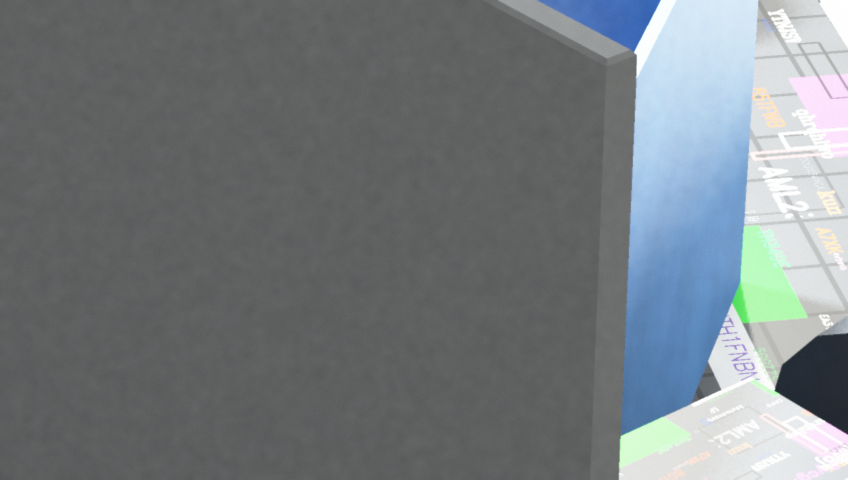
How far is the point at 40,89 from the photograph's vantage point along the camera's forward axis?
84.9 cm

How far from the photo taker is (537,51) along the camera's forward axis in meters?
0.690

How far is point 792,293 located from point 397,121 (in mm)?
833

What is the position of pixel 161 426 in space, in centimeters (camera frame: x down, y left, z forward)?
(4.5, 6.3, 85.4)

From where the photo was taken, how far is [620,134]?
0.685m

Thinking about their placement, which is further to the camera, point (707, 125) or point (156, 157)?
point (707, 125)

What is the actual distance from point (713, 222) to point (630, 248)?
183 mm

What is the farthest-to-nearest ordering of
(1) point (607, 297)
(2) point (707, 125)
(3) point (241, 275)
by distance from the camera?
(2) point (707, 125), (3) point (241, 275), (1) point (607, 297)

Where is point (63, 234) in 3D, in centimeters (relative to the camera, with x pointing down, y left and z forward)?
(-0.1, 8.7, 86.2)

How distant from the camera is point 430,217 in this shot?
736 mm

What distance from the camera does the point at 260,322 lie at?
0.803 m

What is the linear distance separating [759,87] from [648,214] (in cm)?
42.3

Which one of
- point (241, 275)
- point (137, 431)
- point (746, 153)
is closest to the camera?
point (241, 275)

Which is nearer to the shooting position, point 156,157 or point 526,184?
point 526,184

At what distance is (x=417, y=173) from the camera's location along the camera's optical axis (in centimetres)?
73.5

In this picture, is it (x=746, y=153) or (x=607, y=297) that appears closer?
(x=607, y=297)

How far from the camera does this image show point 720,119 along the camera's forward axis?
1.439 metres

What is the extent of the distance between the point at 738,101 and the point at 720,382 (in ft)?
0.386

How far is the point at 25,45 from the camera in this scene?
84.8 cm

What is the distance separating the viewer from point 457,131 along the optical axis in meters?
0.719

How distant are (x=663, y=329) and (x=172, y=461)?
1.789 ft

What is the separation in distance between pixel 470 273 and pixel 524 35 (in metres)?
0.062

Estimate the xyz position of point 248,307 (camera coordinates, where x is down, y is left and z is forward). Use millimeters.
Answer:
(15, 40, 805)
